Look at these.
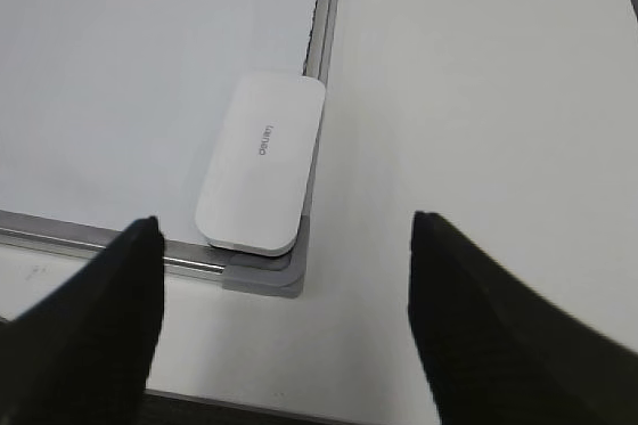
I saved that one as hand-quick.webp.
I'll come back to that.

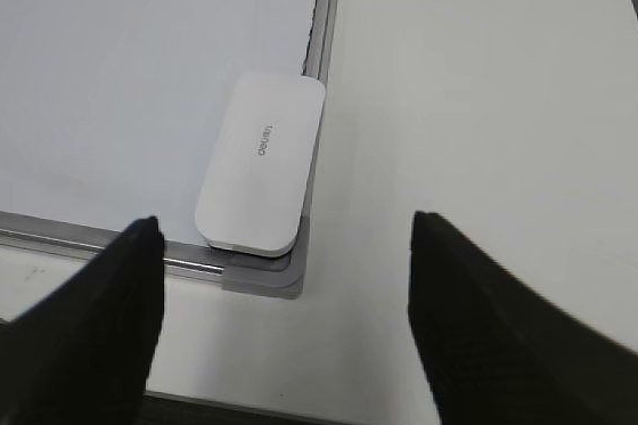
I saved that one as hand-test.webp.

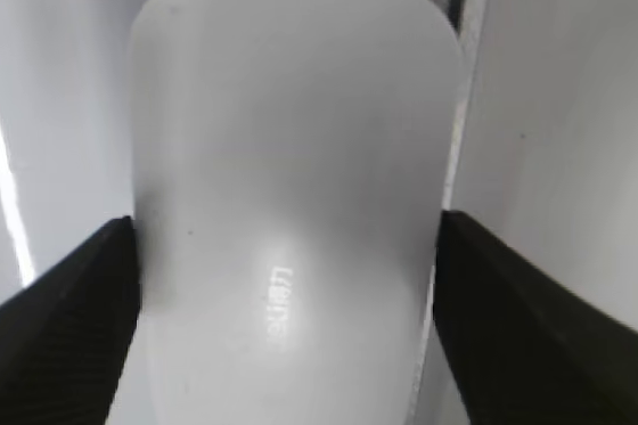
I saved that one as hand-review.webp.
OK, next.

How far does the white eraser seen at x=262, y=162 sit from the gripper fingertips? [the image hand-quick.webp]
About 223 mm
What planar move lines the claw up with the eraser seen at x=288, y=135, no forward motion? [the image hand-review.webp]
Right 1 mm, then up 32 mm
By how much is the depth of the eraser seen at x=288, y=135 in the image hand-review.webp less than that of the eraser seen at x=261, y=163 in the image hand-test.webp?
241 mm
